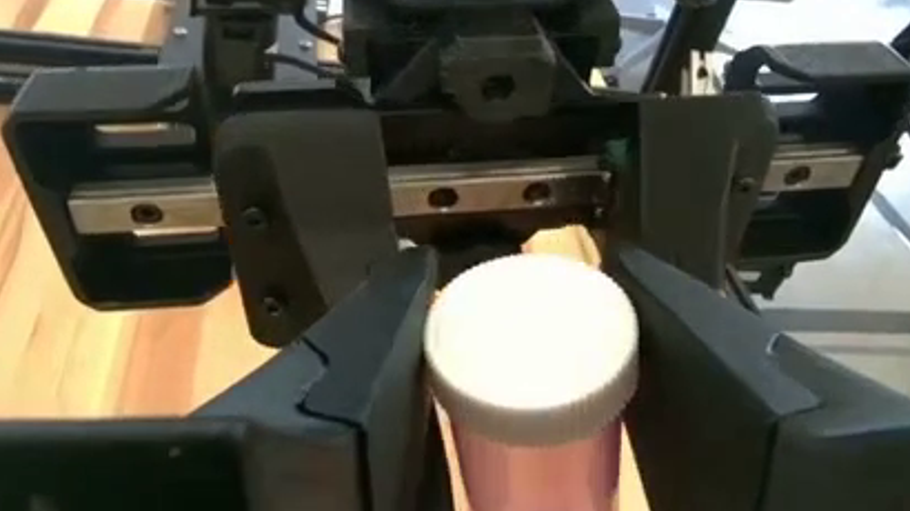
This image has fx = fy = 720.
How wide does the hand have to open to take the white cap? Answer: approximately 2.4 centimeters
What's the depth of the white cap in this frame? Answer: approximately 8.2 centimeters
